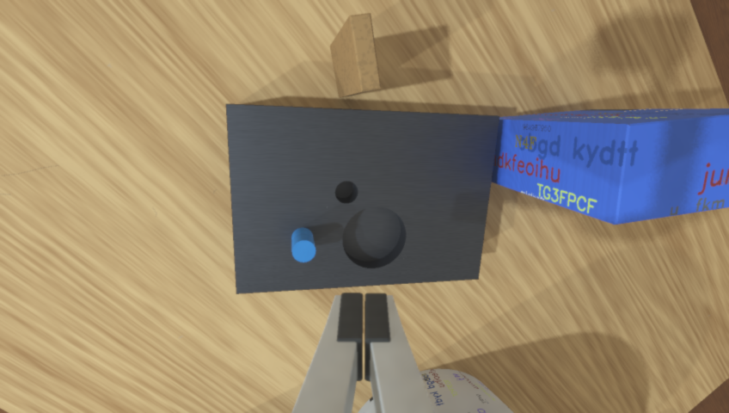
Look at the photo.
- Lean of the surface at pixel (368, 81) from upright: 90 degrees
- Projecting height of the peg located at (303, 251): 2.5 cm
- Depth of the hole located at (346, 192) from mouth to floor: 1.7 cm
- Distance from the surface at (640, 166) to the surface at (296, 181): 18.5 cm
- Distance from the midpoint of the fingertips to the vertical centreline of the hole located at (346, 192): 2.6 cm
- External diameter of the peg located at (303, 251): 1.4 cm
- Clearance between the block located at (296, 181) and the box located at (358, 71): 0.8 cm
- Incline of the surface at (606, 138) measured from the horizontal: 90 degrees
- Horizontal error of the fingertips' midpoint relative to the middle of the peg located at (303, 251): 2.1 cm
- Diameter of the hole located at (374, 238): 4.6 cm
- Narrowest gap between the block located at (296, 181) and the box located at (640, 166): 0.9 cm
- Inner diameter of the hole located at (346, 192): 1.6 cm
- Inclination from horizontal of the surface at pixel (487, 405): 81 degrees
